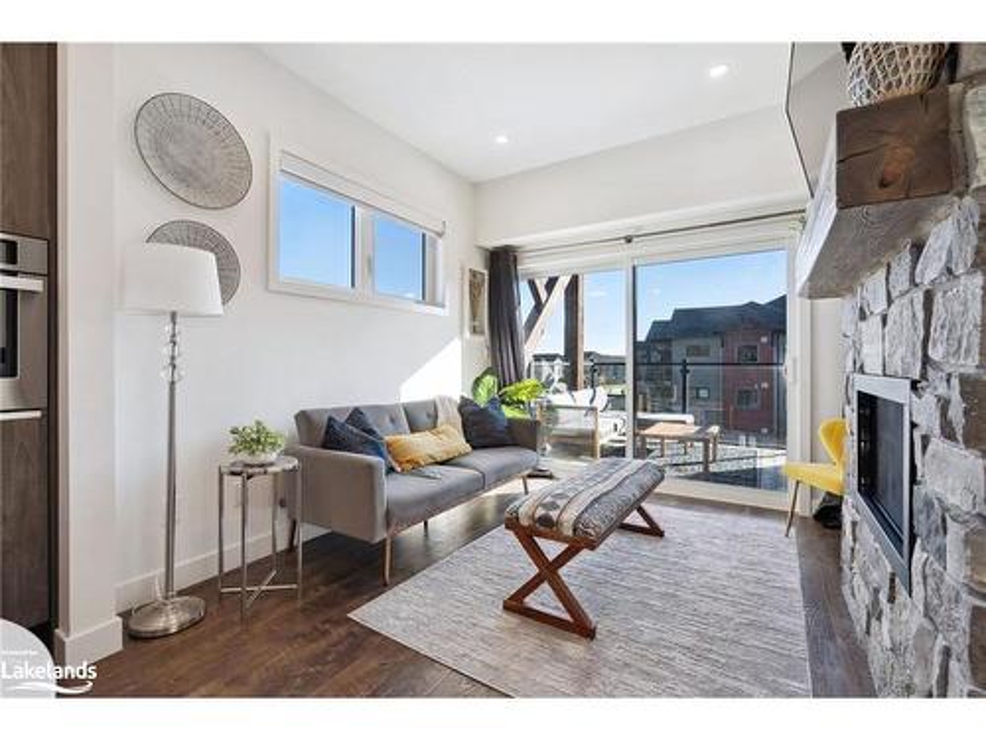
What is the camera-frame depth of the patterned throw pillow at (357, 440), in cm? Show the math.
Edges: (322, 438), (391, 461)
Physical span across the line of sight ≈ 41.0 cm
Span in the image = √((391 - 322)² + (461 - 438)²) = 73 px
Focal length ≈ 440 px
Distance = focal length · physical span / span in the image = 440 · 41.0 / 73 = 247.1 cm
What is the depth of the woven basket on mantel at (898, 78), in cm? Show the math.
Edges: (846, 75), (945, 75)
Physical span across the line of sight ≈ 24.5 cm
Span in the image = 945 - 846 = 99 px
Distance = focal length · physical span / span in the image = 440 · 24.5 / 99 = 108.9 cm
